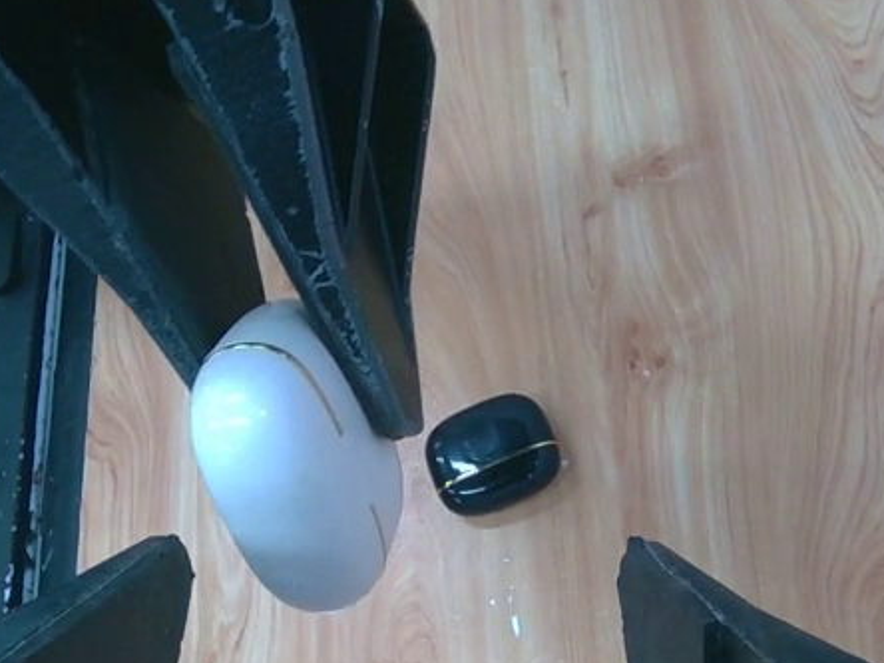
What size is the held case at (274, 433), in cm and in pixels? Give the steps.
True size ≈ 4.8 cm
Endpoints: (216, 349), (376, 582)
Apparent size = √((376 - 216)² + (582 - 349)²) = 283 px
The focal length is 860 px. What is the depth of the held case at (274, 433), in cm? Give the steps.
Depth = focal length × true size / apparent size = 860 × 4.8 / 283 = 14.6 cm
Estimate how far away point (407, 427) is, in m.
0.157
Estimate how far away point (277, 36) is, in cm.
11.4
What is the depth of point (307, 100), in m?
0.120
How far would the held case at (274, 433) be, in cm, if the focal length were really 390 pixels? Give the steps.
Depth = focal length × true size / apparent size = 390 × 4.8 / 283 = 6.6 cm
